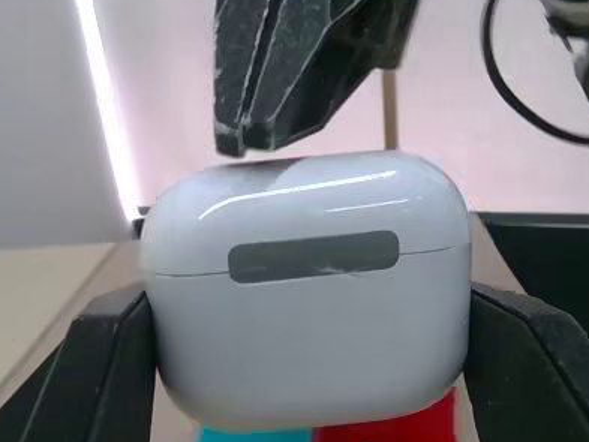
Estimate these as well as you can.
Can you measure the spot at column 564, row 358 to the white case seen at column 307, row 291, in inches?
1.4 inches

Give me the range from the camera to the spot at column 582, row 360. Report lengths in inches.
2.8 inches

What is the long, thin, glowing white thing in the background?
A strip of light

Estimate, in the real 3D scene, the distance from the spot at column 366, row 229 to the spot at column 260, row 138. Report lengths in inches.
0.9 inches

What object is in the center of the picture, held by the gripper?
An earbud charging case

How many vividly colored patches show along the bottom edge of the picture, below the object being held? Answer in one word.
Two

